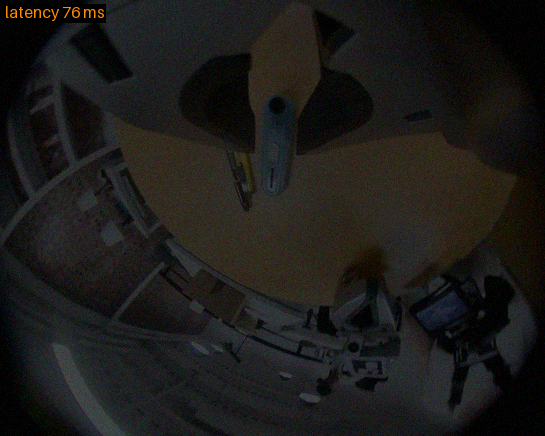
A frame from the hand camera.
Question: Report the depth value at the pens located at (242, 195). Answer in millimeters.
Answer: 197mm

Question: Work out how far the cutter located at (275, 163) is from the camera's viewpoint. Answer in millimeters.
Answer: 143mm

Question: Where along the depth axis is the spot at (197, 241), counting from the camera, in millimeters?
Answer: 416mm

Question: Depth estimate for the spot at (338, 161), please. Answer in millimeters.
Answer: 127mm

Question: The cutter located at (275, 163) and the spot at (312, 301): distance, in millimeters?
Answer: 407mm

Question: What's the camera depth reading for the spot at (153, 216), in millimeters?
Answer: 1620mm

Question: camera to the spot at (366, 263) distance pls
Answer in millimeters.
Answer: 195mm

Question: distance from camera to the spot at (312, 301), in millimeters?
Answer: 358mm

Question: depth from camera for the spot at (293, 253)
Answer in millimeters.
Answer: 253mm

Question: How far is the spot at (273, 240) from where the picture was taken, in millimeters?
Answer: 251mm

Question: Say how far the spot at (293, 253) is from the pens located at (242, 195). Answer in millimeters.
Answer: 150mm

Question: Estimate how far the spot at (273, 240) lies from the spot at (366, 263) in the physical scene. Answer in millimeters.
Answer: 180mm

